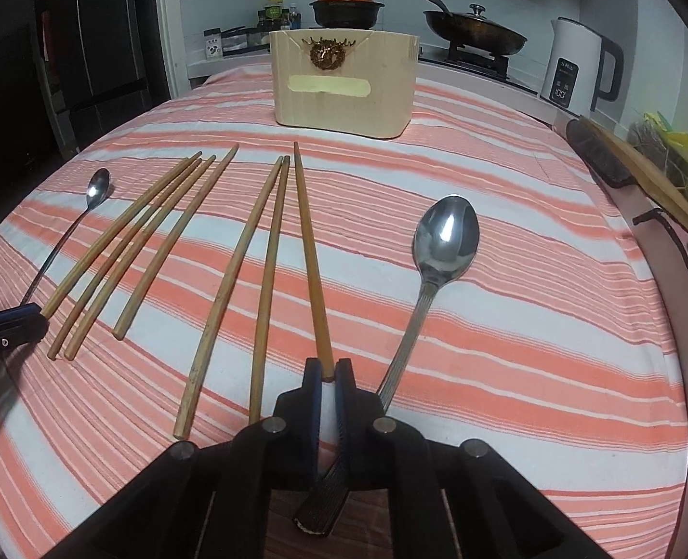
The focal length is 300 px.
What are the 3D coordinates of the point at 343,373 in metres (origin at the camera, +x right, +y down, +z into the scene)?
(0.000, 0.035, 0.108)

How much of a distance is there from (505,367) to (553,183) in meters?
0.256

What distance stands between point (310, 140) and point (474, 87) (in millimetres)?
481

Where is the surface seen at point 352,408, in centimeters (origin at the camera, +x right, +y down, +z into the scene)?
(0.3, 3.9, 8.4)

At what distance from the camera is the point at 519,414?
0.369 feet

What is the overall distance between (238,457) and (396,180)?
22.9cm

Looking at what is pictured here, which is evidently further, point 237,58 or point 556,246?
point 237,58

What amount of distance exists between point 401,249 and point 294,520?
0.156m

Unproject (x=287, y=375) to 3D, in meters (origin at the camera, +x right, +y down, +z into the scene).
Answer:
(-0.025, 0.042, 0.125)

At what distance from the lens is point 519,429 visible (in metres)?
0.107

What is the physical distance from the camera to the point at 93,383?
10.6cm

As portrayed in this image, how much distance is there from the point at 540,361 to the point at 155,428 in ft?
0.637

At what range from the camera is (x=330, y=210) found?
203 millimetres

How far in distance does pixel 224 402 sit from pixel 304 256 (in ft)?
0.311

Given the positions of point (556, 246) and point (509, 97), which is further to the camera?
point (509, 97)

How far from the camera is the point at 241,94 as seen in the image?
0.452 m

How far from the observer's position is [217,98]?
17.77 inches

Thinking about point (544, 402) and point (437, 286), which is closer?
point (544, 402)

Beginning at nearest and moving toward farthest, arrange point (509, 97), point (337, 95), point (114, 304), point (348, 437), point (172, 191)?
point (348, 437) → point (114, 304) → point (172, 191) → point (337, 95) → point (509, 97)

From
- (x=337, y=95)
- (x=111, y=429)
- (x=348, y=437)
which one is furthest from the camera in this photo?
(x=337, y=95)

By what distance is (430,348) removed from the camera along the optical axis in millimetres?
136

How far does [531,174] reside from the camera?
271 millimetres

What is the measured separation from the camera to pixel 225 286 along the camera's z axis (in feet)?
0.505
